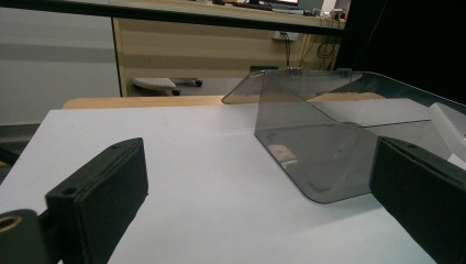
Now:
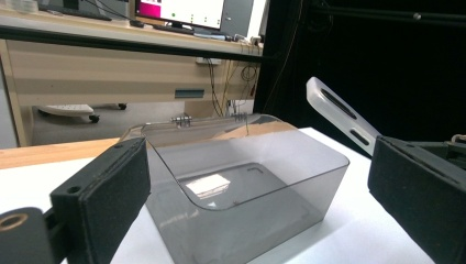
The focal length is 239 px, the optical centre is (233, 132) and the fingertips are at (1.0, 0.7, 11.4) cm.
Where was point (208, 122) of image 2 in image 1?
[317, 74]
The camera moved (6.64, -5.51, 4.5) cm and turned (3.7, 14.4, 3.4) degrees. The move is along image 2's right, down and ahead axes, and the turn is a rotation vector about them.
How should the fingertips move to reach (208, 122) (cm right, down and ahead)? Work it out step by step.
In image 1: (317, 74)
Lens distortion: small
With the camera's turn undone = (317, 74) rotated by (-3.7, -14.4, -3.4) degrees = (250, 90)
Parallax in x = 250 - 208 = 42 px
Pixels from centre = 250 - 233 = 17 px
Depth = (focal length * move right - pixels from centre * move ahead) / parallax = (239 * 6.64 - 17 * 4.5) / 42 = (1586.96 - 76.5) / 42 = 1510.46 / 42 = 36.0 cm
Right of the camera = (x - centre x) * depth / focal length = (208 - 233) * 36.0 / 239 = -3.8 cm
Down from the camera = (y - centre y) * depth / focal length = (122 - 132) * 36.0 / 239 = -1.5 cm
From the fingertips = (right, down, depth) - fingertips = (-3.8, -1.5, 36.0) - (1.0, 0.7, 11.4) = (-4.8, -2.2, 24.6) cm
Between the fingers? no
